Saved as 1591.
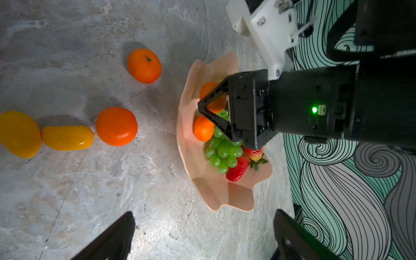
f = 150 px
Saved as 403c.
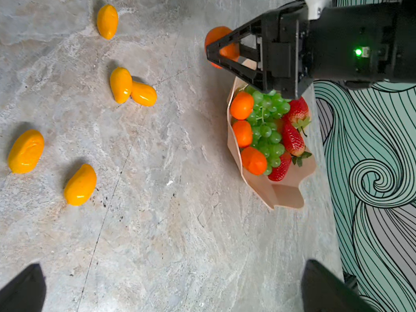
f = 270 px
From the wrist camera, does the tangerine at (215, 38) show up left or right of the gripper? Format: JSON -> {"answer": "right"}
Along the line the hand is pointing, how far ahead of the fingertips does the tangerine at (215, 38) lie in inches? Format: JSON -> {"answer_in": 9.2}
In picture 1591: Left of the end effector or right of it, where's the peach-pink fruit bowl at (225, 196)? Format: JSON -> {"answer": "right"}
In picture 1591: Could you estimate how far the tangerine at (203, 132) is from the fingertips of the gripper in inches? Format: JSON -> {"answer_in": 6.0}
